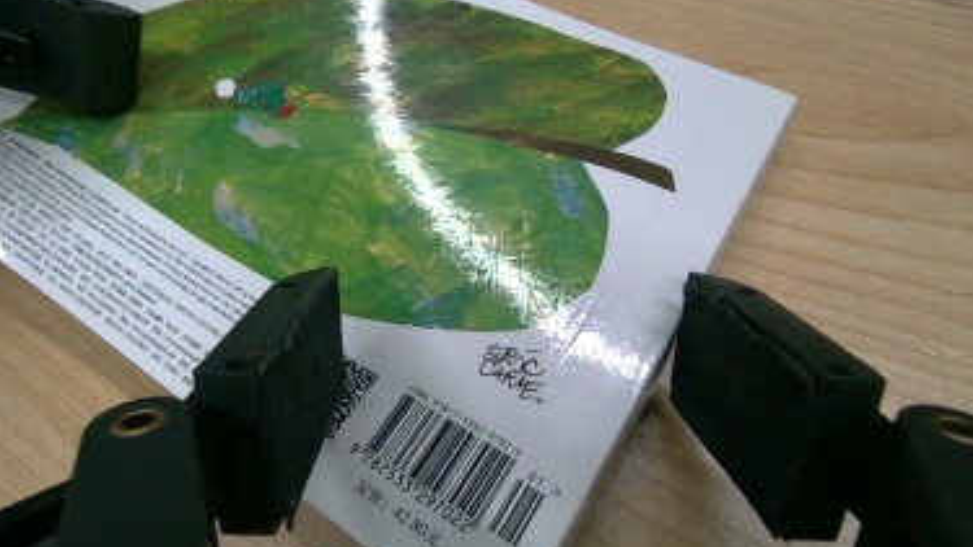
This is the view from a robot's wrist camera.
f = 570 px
If someone said the book at (413, 133) is nearer the camera than the barcode at (450, 462), would they be wrong or right?
Answer:
wrong
Suppose a sound pulse were emitted from the camera. Which would it hit later, the book at (413, 133) or the barcode at (450, 462)?
Answer:
the book
